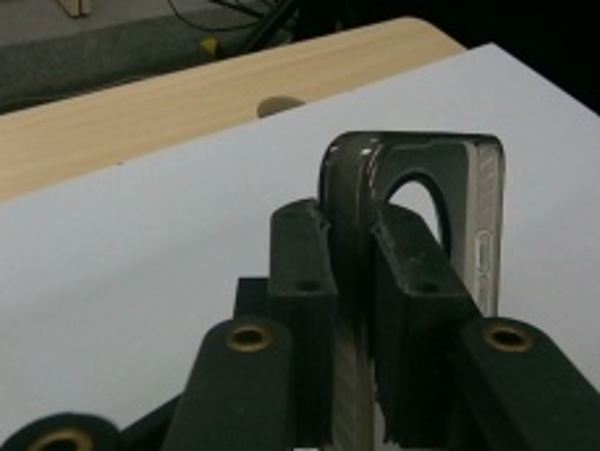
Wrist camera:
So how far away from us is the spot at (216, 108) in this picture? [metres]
0.441 m
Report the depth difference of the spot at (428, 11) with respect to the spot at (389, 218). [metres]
1.141 m
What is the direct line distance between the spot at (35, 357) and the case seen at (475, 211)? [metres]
0.222 m
